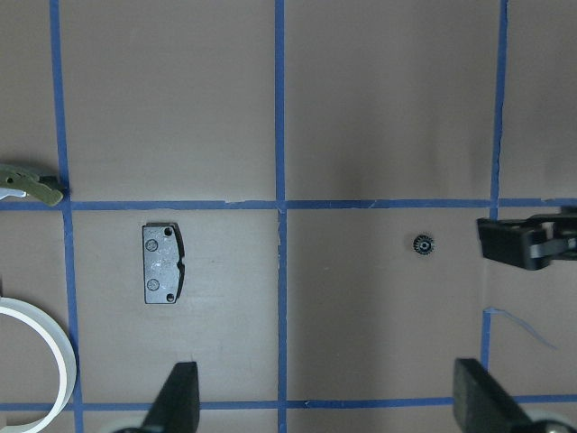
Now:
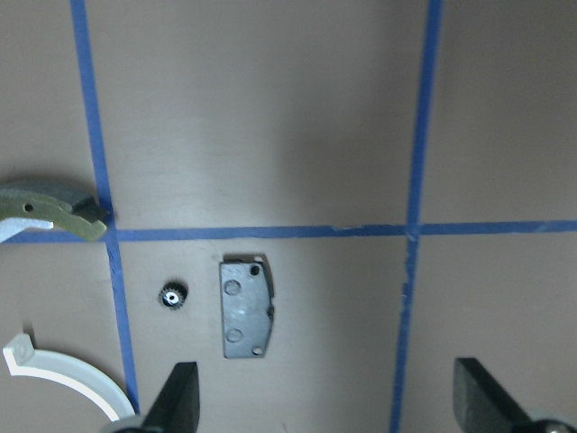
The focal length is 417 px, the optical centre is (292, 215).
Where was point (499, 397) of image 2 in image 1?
on the gripper
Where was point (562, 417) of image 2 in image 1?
[414, 372]
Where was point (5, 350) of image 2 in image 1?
out of view
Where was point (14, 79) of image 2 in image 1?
out of view
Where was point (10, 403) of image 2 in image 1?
out of view
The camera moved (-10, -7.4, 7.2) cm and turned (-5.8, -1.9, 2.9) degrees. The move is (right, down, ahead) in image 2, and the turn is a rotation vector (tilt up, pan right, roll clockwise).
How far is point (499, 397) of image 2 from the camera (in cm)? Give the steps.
In image 1: it moves with the camera, so can't triangulate
Depth ≈ 11.7 cm
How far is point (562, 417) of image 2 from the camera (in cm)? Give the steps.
In image 1: (414, 372)
Lens distortion: small
With the camera's turn undone = (414, 372) rotated by (5.8, 1.9, -2.9) degrees = (432, 320)
Parallax in x = 432 - 562 = -130 px
Pixels from centre = 432 - 292 = 140 px
Depth = (focal length · move right - pixels from centre · move ahead) / parallax = (417 · (-10) - 140 · 7.2) / (-130) = (-4170 - 1008) / (-130) = -5178 / (-130) = 39.8 cm
